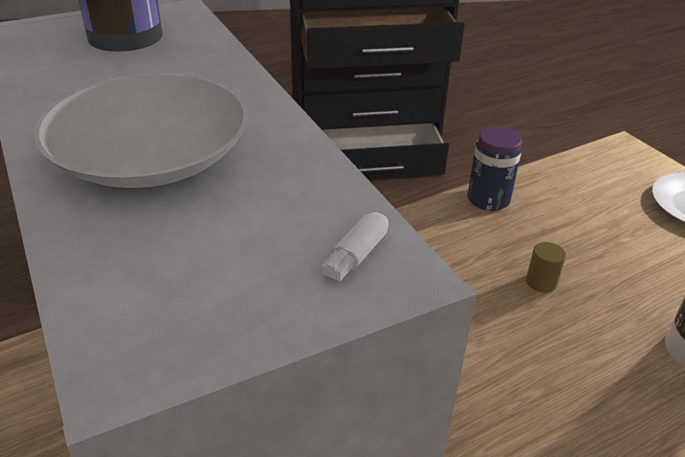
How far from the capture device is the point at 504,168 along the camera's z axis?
1.12m

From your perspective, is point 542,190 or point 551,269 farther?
point 542,190

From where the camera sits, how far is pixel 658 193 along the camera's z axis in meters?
1.21

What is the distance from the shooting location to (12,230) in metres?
2.22

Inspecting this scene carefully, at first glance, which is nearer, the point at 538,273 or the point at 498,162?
the point at 538,273

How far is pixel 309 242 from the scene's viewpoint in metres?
0.40

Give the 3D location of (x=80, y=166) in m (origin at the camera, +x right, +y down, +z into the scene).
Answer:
(-0.169, -0.040, 0.439)

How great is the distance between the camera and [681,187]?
1237 millimetres

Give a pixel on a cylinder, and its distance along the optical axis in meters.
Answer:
(545,267), 0.992 meters

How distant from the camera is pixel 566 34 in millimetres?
3595

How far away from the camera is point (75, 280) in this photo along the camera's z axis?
0.37m

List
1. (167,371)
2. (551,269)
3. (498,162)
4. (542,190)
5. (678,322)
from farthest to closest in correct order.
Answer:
1. (542,190)
2. (498,162)
3. (551,269)
4. (678,322)
5. (167,371)

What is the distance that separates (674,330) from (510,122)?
6.672 ft

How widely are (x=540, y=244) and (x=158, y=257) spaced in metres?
0.74

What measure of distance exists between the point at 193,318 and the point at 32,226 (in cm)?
13.1

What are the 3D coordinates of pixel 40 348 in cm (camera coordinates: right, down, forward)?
(-40.8, 16.2, 91.6)

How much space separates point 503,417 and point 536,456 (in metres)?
0.06

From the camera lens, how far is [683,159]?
265.2 centimetres
